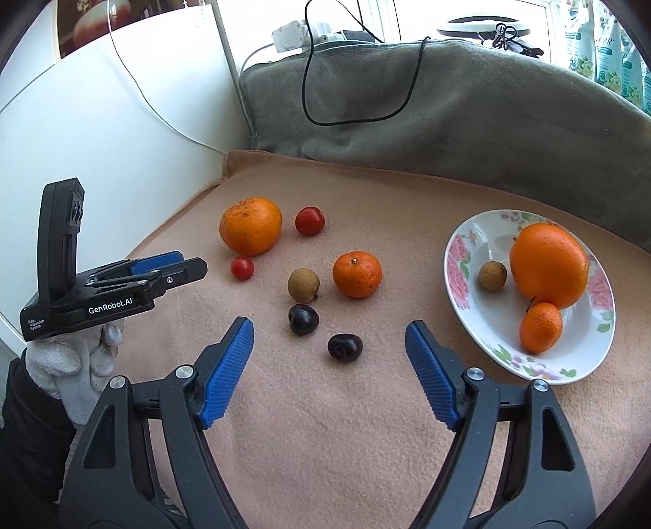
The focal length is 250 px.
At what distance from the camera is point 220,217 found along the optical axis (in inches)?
13.86

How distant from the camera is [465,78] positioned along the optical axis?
0.600 ft

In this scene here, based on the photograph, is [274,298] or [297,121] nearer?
[274,298]

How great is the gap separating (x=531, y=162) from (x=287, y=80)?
0.361 meters

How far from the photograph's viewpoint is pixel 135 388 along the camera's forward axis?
0.059m

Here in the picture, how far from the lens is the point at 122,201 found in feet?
0.968

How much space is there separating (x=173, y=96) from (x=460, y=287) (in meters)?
0.486

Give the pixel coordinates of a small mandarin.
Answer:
(540, 327)

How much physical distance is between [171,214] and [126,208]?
9.3 centimetres

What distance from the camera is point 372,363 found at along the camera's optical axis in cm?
16.4

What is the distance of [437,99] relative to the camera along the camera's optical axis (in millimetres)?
220

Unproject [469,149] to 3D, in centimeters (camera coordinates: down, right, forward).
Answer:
(-12.2, 16.2, 23.3)

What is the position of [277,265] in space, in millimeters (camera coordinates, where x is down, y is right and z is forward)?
(9, -51, 256)

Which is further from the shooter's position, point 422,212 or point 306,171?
point 306,171

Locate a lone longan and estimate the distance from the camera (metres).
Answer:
(492, 276), 0.167 metres

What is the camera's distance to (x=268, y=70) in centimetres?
32.9

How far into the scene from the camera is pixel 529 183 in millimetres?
216

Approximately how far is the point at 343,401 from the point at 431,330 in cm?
8.4

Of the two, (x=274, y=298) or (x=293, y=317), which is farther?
(x=274, y=298)

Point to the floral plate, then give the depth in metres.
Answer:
(459, 260), 0.184 metres
